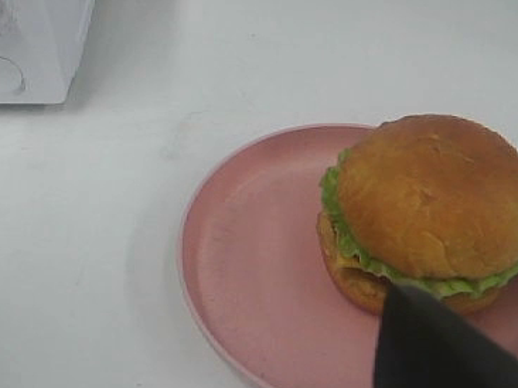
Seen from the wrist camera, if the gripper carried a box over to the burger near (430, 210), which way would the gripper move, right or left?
right
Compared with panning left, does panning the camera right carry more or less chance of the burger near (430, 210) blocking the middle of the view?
more
